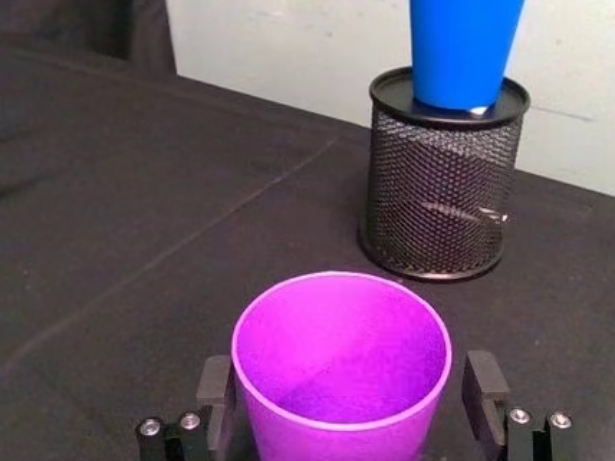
Measured from the camera, the point at (420, 71) is 286 mm away.
From the lens, the point at (112, 240) is about 354 mm away.
In the real scene, the point at (522, 285) and the point at (112, 240) are separated by 246 mm, point to point.
The distance between the camera and the point at (516, 243) comes out to 354 mm.
From the viewpoint of this photo, the point at (483, 260) is 327 mm away.
